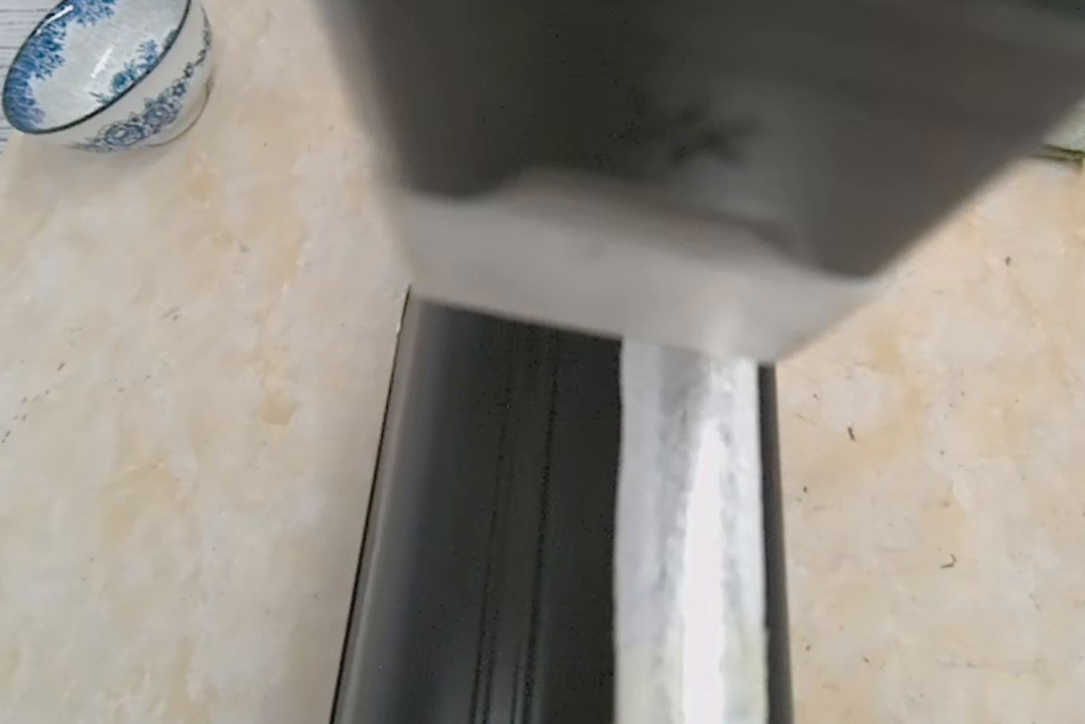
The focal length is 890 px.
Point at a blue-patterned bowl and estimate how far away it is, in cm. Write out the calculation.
Pixel: (87, 49)
Opposite edges: (5, 117), (208, 20)
Size in the image = √((208 − 5)² + (117 − 20)²) = 225 px
Real size ≈ 11.9 cm
Distance from the camera = focal length × real size / size in the image = 890 × 11.9 / 225 = 47.1 cm
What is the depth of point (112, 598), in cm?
36.4
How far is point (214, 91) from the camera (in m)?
0.52
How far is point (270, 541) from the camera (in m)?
0.36
